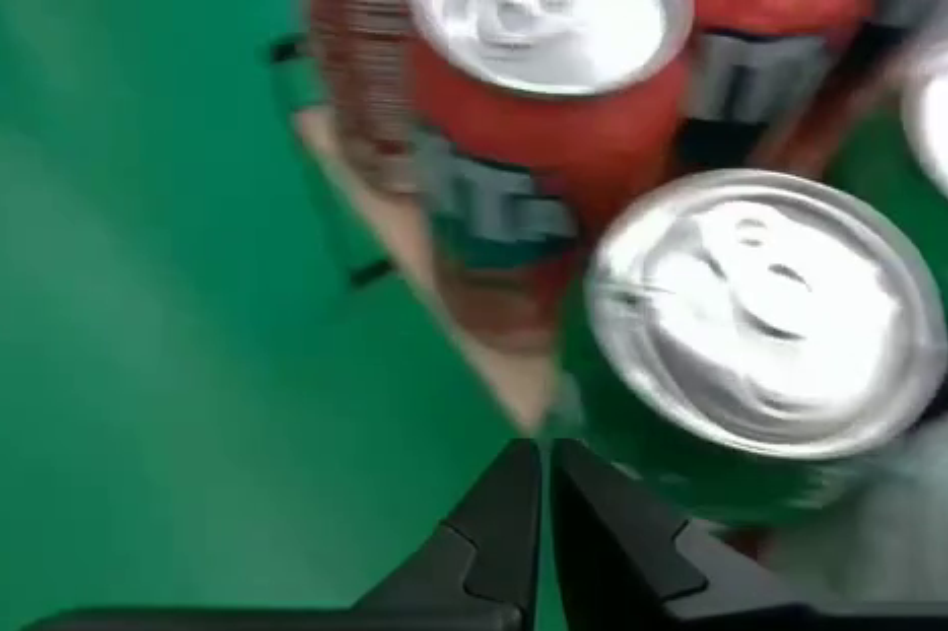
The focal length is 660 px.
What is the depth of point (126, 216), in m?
0.43
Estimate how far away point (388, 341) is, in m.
0.40
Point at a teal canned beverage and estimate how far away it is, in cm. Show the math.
Pixel: (756, 354)
Endpoints: (599, 248), (898, 433)
Apparent span = sqrt((898 - 599)**2 + (433 - 248)**2) = 352 px
Actual span ~ 5.5 cm
Depth = focal length * actual span / apparent span = 660 * 5.5 / 352 = 10.3 cm
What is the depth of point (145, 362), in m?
0.39
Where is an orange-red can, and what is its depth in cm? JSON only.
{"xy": [549, 78], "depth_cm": 12.6}
